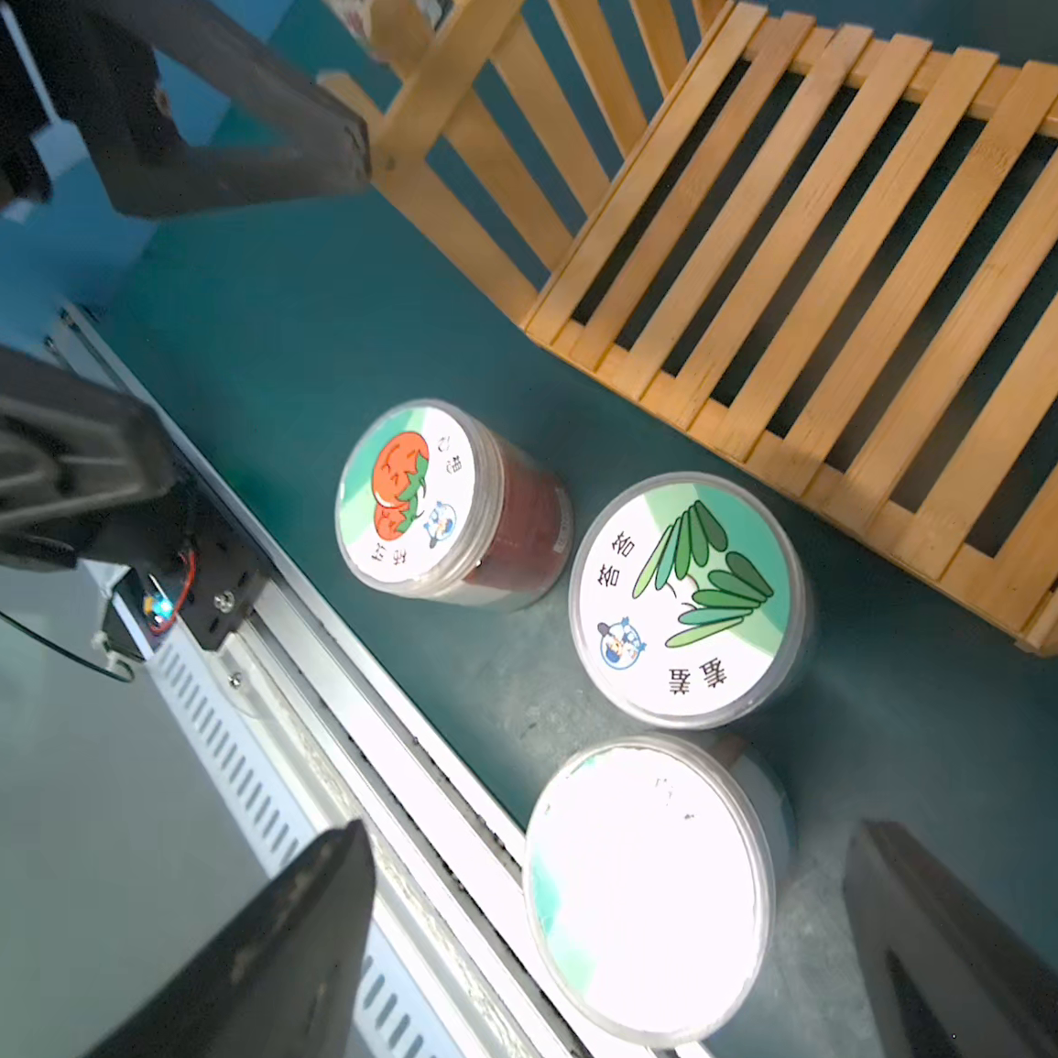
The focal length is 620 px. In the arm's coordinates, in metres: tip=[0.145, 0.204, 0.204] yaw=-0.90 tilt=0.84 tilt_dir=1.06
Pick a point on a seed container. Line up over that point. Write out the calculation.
Seed container: at (645, 915)
Where the gripper would land: (741, 792)
Gap right in the image ≈ -0.030 m
Gap up in the image ≈ -0.034 m
Image right, in the arm's axes = (cos(yaw), sin(yaw)) = (cos(-0.90), sin(-0.90)) = (0.622, -0.783)
Image up, in the arm's axes = (-sin(yaw), cos(yaw)) = (0.783, 0.622)
Move = gap right × image right + gap up × image up = -0.030 × (0.622, -0.783) + (-0.034) × (0.783, 0.622) = (-0.045, 0.002) m
New position = tip + move = (0.145, 0.204) + (-0.045, 0.002) = (0.100, 0.206) m
Length of the move = √((-0.045)² + 0.002²) = 0.045 m
Lined up to begin with (within 0.02 m)? 0.045 ≥ 0.02, so no
